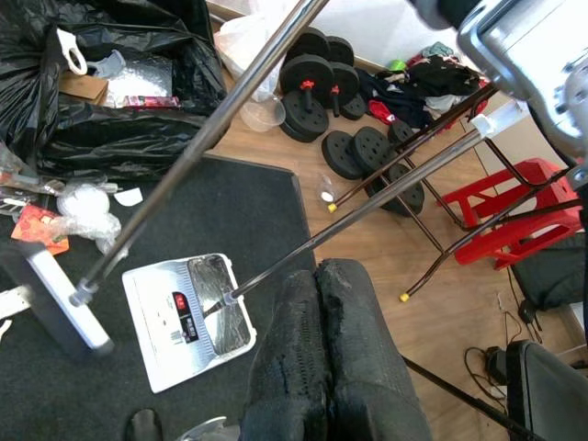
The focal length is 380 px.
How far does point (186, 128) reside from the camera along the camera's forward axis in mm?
819

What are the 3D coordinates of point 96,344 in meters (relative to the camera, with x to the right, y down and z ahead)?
(-0.358, 0.223, 0.644)

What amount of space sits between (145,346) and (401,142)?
1234 mm

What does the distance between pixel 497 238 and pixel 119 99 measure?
135.3 cm

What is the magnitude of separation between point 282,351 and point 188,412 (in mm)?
784

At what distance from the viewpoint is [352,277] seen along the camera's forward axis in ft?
0.271

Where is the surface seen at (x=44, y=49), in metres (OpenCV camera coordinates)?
(-0.482, -0.317, 0.695)

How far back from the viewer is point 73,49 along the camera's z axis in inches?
29.83

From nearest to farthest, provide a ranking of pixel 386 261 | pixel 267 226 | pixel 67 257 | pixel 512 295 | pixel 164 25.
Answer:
pixel 67 257 → pixel 164 25 → pixel 267 226 → pixel 386 261 → pixel 512 295

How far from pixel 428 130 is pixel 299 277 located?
123.6 cm

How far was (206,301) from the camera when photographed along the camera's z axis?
2.563ft

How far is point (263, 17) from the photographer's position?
3.709ft

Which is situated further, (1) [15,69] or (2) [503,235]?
(2) [503,235]

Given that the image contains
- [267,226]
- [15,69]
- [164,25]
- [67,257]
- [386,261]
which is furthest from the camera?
[386,261]

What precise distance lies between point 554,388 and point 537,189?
597 millimetres

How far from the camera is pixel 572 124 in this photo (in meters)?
0.186

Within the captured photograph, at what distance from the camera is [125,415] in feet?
2.194

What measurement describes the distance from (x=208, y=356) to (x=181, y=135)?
0.485 meters

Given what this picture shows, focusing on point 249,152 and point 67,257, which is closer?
point 67,257

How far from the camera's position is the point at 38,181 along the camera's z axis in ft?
2.283

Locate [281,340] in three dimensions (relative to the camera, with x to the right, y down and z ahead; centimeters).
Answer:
(-0.3, 2.3, 7.0)

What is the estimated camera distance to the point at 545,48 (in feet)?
0.601
